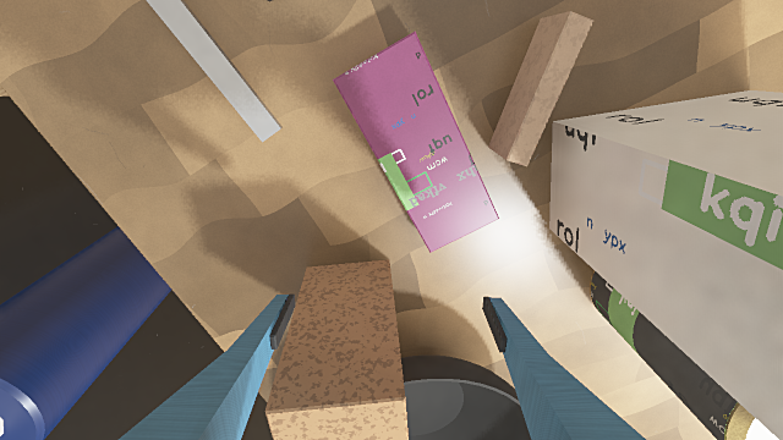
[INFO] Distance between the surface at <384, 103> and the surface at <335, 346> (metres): 0.113 m
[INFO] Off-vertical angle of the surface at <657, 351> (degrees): 0 deg
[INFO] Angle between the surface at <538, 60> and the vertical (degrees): 0 deg
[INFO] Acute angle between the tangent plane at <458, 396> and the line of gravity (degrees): 87 deg
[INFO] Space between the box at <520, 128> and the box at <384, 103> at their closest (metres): 0.013 m
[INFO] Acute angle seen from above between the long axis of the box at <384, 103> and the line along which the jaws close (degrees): 61 deg
